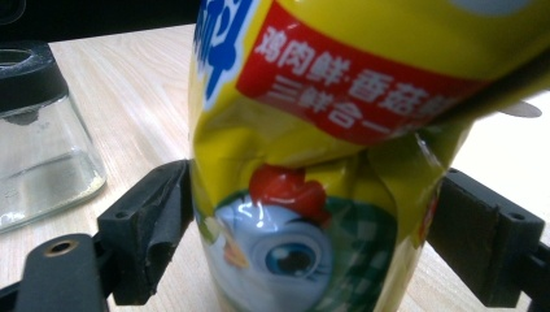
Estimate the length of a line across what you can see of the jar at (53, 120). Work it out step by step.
True size ≈ 9.0 cm
Endpoints: (53, 56), (53, 211)
Apparent size = 211 - 56 = 155 px
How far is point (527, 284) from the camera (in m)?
0.062
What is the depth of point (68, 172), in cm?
19.0
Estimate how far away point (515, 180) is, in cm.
19.3
